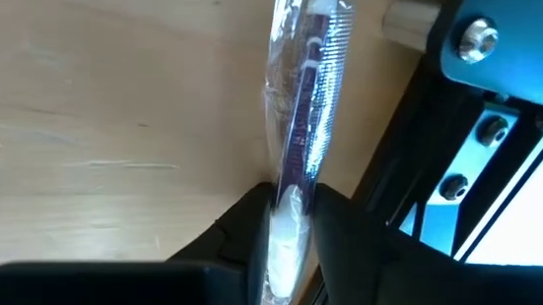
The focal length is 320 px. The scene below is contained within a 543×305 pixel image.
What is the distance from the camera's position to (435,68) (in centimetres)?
7.8

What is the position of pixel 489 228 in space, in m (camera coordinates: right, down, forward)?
(0.084, 0.029, 0.126)

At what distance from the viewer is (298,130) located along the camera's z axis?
9.5 cm

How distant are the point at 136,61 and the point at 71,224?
0.051 meters

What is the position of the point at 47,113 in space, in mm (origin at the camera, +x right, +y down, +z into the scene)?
(-51, -9, 71)

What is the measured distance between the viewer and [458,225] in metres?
0.119

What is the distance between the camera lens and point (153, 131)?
83 millimetres

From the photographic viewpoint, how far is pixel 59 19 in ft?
0.205

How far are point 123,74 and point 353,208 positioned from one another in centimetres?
6.6

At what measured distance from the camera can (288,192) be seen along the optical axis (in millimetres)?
103

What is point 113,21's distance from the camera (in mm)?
66

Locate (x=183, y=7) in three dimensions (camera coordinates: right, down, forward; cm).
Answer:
(-2.0, -3.3, 7.0)

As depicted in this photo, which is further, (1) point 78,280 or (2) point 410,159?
(2) point 410,159

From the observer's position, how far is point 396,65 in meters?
0.100

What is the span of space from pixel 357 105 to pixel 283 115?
0.026 meters

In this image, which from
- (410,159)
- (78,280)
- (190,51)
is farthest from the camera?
(410,159)

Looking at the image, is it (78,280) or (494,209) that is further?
(494,209)

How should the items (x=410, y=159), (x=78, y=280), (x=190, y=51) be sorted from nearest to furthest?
(x=78, y=280), (x=190, y=51), (x=410, y=159)

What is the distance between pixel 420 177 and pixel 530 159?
0.138 feet

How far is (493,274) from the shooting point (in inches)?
1.46

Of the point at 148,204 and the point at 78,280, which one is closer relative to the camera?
the point at 78,280

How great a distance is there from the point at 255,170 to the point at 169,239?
1.44 inches

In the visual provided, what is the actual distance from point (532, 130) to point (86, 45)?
130mm
